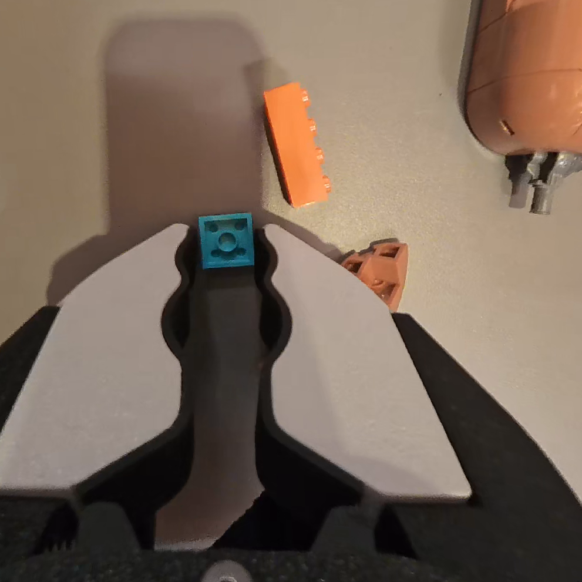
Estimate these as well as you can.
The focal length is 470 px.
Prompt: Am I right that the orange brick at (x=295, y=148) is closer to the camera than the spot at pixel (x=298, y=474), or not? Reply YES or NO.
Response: NO

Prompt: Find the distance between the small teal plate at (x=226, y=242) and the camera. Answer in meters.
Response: Approximately 0.143 meters

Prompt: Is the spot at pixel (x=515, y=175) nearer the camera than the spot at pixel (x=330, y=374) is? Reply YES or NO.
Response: NO

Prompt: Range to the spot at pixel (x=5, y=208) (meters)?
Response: Approximately 0.139 meters

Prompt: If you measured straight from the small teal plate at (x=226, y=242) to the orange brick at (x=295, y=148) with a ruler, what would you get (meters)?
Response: Approximately 0.036 meters

